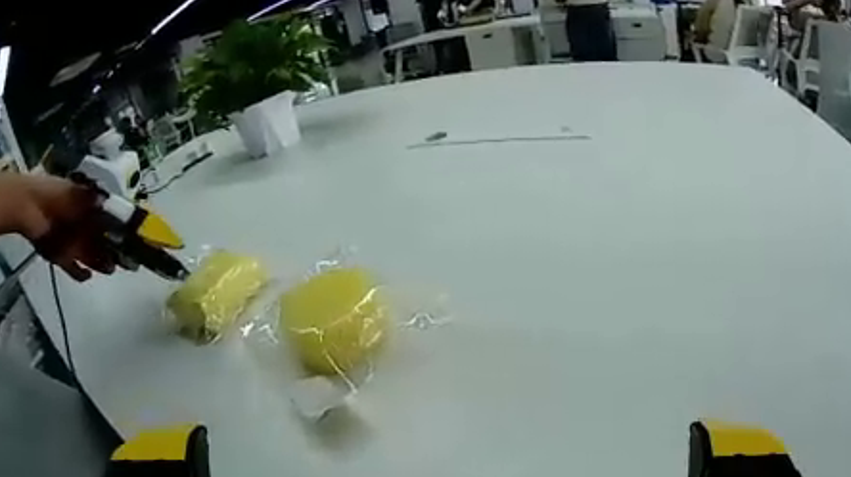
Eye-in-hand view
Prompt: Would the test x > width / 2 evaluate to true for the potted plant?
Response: no

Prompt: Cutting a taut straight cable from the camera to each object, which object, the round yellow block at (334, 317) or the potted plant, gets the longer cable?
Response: the potted plant

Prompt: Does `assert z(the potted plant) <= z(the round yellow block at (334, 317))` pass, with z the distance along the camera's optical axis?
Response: no

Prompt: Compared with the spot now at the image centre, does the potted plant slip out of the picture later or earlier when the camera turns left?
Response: later

